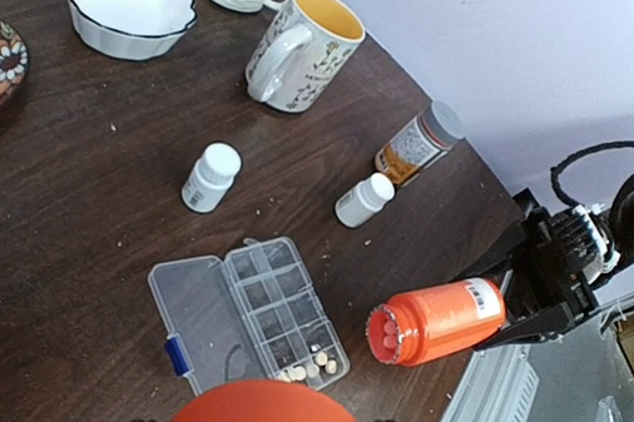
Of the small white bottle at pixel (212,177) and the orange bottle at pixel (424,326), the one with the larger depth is the small white bottle.
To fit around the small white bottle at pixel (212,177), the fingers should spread 0.030 m.
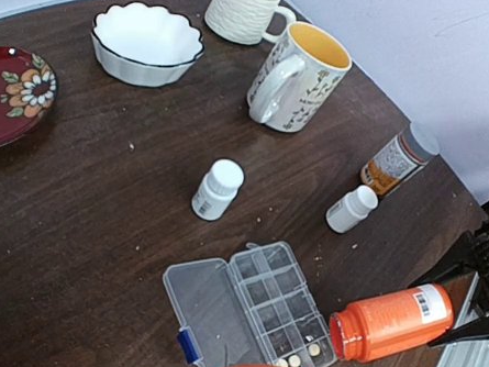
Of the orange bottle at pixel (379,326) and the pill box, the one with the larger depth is the pill box.
